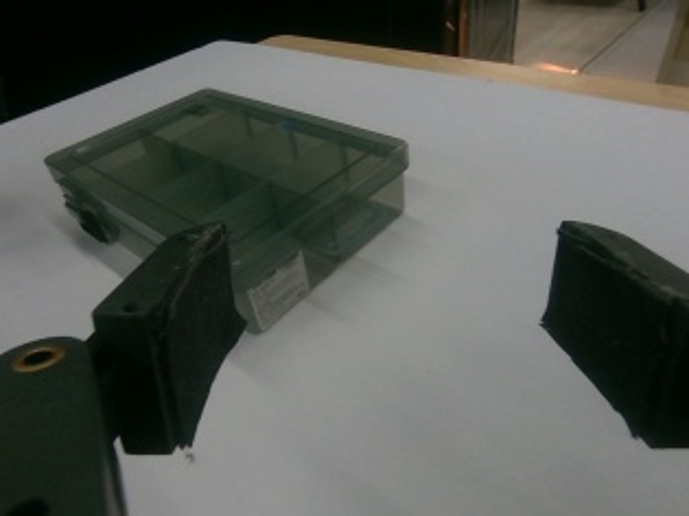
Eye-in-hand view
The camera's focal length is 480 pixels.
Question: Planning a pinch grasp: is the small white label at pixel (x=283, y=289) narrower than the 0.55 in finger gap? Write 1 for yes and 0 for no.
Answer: 0

